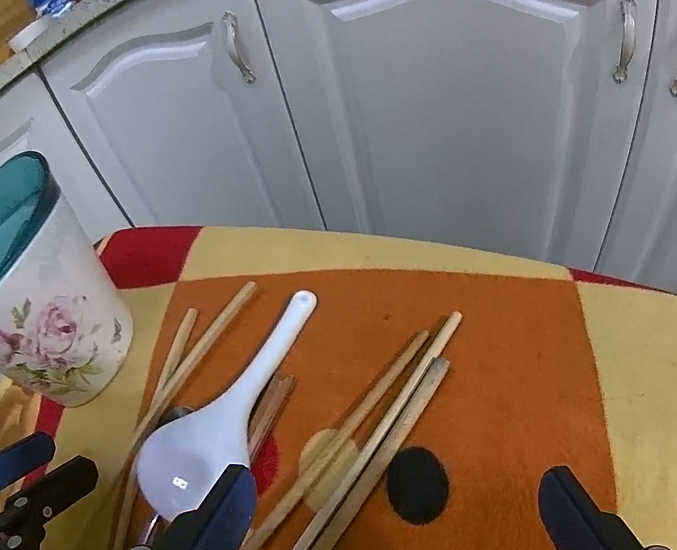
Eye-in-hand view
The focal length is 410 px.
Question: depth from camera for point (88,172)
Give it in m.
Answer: 0.699 m

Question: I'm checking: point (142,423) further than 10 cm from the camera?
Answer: yes

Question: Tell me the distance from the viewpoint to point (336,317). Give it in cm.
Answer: 22.8 cm

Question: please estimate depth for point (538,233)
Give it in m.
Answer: 0.561 m

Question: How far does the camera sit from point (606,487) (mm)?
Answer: 131 mm

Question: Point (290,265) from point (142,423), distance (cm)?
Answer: 13.4 cm

